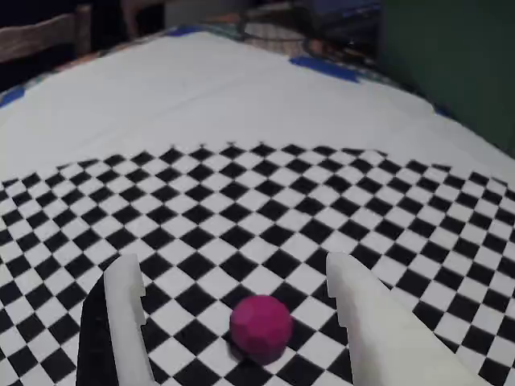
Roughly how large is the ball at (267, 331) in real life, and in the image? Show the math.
Physical size ≈ 3.4 cm
Endpoints: (236, 306), (286, 347)
Size in the image = sqrt((286 - 236)^2 + (347 - 306)^2) = 65 px
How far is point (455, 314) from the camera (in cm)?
25.5
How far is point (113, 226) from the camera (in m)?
0.307
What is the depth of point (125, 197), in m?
0.337
